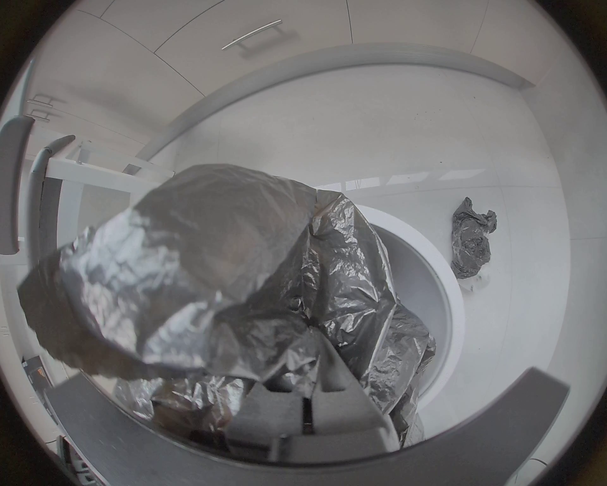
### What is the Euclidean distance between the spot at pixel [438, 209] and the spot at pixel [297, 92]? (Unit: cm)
They're about 50.6 centimetres apart.

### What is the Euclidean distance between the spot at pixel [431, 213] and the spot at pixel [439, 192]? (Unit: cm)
They're about 5.6 centimetres apart.

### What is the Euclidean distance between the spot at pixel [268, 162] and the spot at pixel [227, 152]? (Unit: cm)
They're about 16.8 centimetres apart.

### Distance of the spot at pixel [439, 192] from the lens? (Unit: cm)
Somewhere near 29.5 centimetres.

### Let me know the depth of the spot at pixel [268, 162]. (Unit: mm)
Looks like 408 millimetres.

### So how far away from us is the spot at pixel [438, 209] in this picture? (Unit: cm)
That's 29.6 centimetres.

